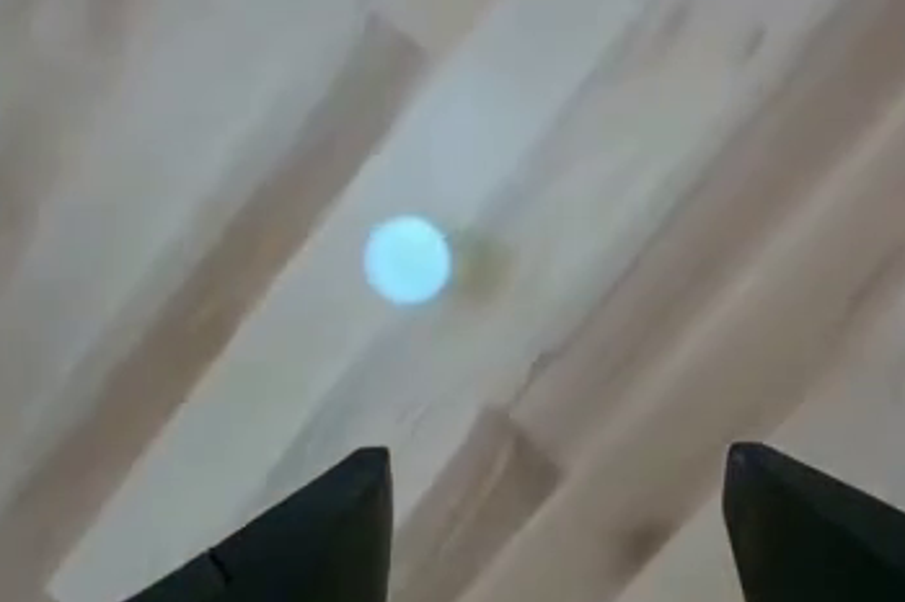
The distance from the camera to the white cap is 24.9cm.
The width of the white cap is 2.6cm.
